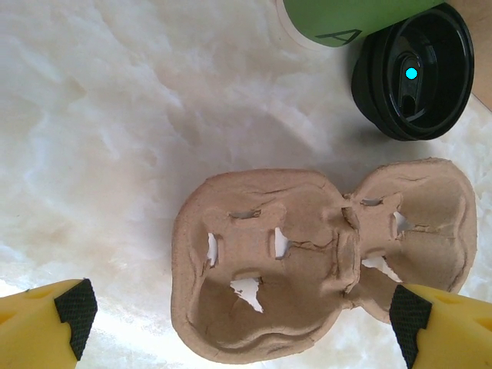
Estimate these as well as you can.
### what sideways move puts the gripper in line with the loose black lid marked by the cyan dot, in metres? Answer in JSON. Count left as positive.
{"left_m": -0.121}

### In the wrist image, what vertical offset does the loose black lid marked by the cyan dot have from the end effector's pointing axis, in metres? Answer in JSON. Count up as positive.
{"up_m": 0.051}

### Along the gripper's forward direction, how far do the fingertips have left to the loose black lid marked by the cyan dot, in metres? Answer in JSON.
{"estimate_m": 0.162}

